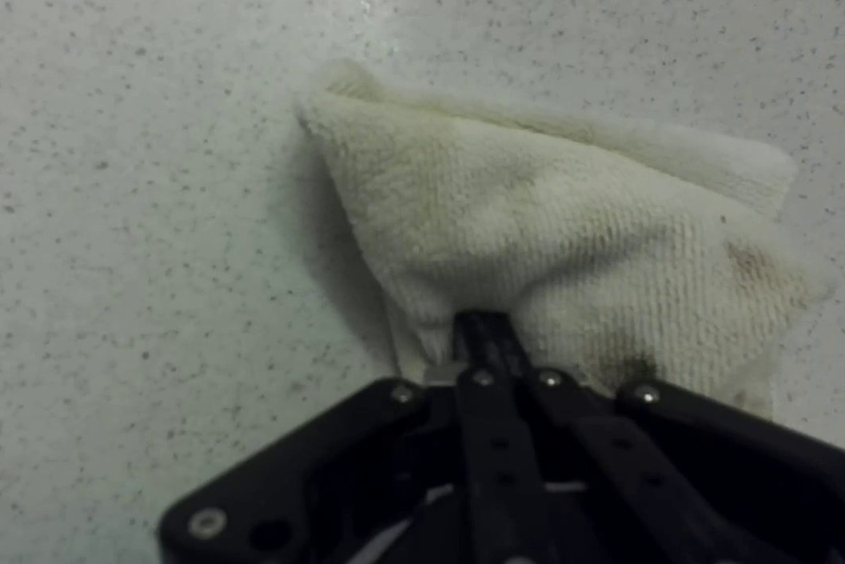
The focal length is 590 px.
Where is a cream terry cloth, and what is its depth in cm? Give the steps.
Pixel: (552, 189)
Edges: (345, 212), (812, 305)
Span in pixels = sqrt((812 - 345)^2 + (305 - 212)^2) = 476 px
Real span ≈ 12.3 cm
Depth = focal length * real span / span in pixels = 590 * 12.3 / 476 = 15.2 cm
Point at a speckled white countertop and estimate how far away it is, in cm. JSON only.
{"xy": [81, 309], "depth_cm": 16.8}
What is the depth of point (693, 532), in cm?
7.5
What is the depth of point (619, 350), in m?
0.153
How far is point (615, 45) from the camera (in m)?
0.193
